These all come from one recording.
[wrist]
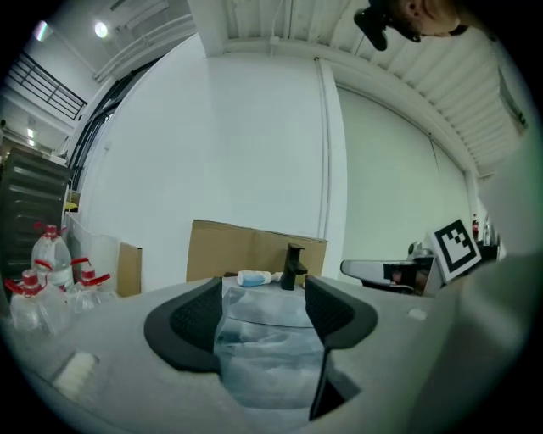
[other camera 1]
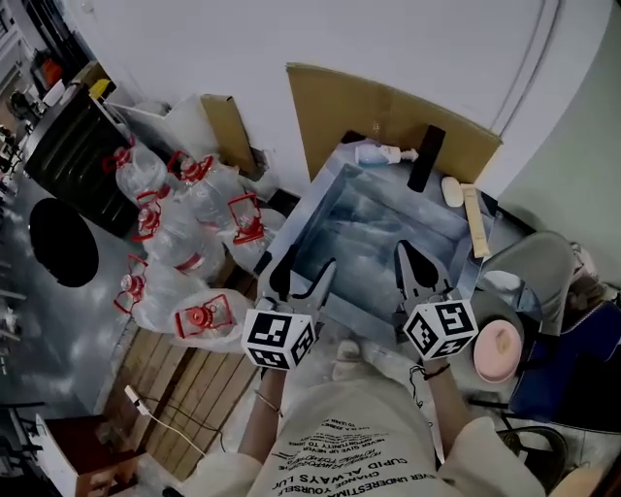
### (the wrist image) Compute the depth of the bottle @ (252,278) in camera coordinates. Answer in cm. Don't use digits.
Forty-one centimetres

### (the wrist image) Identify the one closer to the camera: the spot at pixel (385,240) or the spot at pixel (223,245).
The spot at pixel (223,245)

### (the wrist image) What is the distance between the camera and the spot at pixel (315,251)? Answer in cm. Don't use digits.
Fifty-two centimetres

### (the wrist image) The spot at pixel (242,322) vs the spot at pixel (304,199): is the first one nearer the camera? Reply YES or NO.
YES

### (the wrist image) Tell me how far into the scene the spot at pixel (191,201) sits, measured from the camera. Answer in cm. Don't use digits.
Fifty-eight centimetres

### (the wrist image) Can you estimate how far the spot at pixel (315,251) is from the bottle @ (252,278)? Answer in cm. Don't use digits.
Twenty-eight centimetres

